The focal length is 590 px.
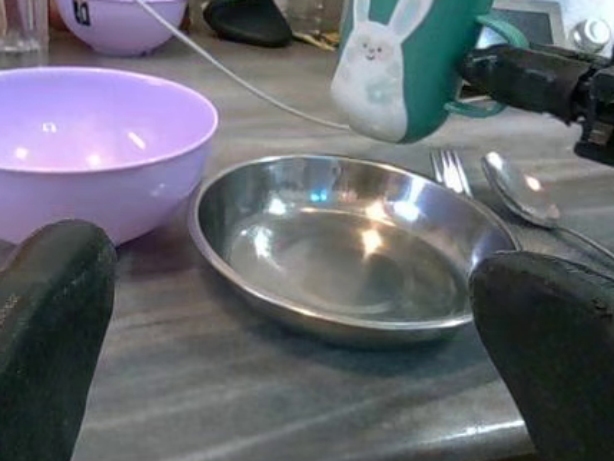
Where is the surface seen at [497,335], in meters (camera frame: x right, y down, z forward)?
(0.032, 0.018, 0.100)

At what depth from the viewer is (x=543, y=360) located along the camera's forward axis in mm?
86

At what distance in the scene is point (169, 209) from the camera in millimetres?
268

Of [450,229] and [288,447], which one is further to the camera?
[450,229]

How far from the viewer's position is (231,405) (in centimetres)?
21.1

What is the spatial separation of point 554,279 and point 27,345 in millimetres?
72

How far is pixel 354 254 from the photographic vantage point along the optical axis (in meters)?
0.30

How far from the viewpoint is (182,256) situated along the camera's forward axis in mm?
284

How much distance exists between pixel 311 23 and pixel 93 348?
2.529 ft

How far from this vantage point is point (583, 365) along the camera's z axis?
0.08 m

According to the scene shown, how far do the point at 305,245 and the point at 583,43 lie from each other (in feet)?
1.67

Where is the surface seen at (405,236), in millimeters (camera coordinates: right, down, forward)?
(53, 3, 317)

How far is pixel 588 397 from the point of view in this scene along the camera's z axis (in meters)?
0.08

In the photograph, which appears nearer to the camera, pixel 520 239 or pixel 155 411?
pixel 155 411

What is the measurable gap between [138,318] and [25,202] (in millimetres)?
66

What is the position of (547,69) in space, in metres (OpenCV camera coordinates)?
(0.119, -0.080, 0.296)

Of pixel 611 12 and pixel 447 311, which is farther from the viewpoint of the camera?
pixel 611 12

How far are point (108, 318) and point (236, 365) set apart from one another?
13.6 centimetres

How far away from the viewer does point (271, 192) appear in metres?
0.32

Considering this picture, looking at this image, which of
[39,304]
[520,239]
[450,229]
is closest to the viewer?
[39,304]

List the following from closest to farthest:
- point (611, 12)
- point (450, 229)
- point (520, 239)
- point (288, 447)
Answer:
point (288, 447)
point (450, 229)
point (520, 239)
point (611, 12)

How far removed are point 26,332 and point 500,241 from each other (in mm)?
259

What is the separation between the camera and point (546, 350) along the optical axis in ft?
0.28
